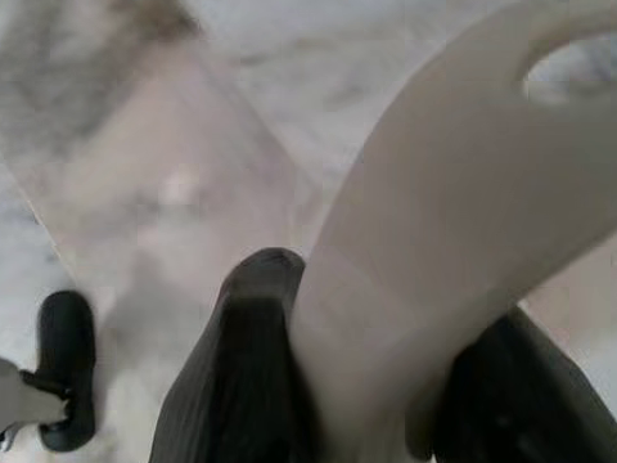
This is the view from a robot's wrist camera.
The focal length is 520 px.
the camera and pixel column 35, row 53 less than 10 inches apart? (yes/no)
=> No.
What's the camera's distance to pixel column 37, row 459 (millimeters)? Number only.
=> 644
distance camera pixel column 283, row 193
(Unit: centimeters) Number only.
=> 66.9
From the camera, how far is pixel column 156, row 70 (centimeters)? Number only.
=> 67.7
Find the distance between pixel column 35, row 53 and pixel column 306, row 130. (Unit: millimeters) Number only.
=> 384
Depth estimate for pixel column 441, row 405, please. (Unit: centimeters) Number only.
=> 7.0
